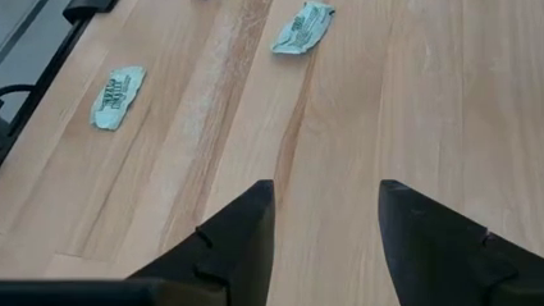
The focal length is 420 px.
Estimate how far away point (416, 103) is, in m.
0.244
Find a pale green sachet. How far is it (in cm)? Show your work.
Location: (113, 101)
Opposite edges: (99, 127), (132, 67)
Apparent size = sqrt((132 - 99)^2 + (127 - 67)^2) = 68 px
True size ≈ 5.4 cm
Distance = focal length * true size / apparent size = 420 * 5.4 / 68 = 33.4 cm
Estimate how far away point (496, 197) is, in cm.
20.2
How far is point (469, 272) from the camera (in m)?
0.063
